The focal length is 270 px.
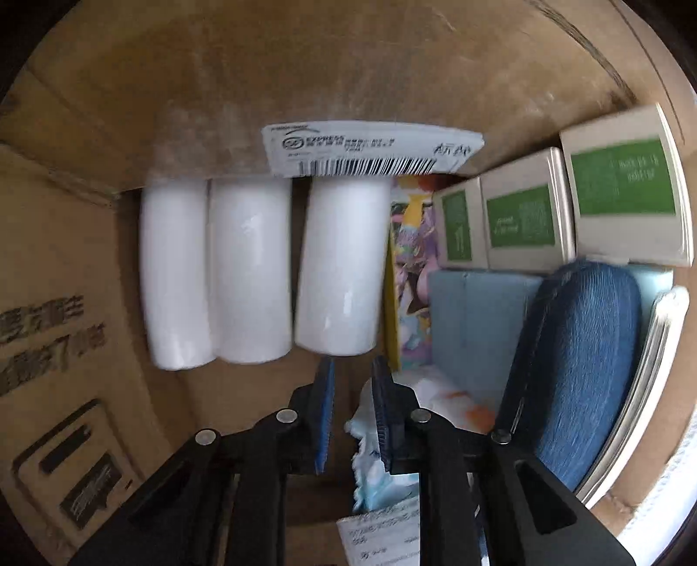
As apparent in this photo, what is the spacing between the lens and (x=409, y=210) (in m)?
0.161

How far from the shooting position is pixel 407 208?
161 millimetres

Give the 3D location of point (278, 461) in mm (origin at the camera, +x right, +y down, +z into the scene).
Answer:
(-18, 42, 57)

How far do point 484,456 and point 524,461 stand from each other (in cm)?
1.2

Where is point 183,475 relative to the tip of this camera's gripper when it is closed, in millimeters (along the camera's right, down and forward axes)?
(-45, 11, -81)

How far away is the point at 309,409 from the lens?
8.1 cm

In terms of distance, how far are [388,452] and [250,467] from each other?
0.132 feet

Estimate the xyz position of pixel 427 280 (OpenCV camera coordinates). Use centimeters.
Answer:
(5.0, -1.0, 16.9)

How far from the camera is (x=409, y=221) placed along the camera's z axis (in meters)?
0.162

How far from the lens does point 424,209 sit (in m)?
0.162

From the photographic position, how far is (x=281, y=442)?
67mm

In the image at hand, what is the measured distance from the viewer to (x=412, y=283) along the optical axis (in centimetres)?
16.8

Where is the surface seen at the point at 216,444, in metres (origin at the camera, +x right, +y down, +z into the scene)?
(-0.036, 0.041, 0.058)

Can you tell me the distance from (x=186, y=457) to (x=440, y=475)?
0.214ft

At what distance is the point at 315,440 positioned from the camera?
0.069 m

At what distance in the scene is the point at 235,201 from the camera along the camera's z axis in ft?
0.392

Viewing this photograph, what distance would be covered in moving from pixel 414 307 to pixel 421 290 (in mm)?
12
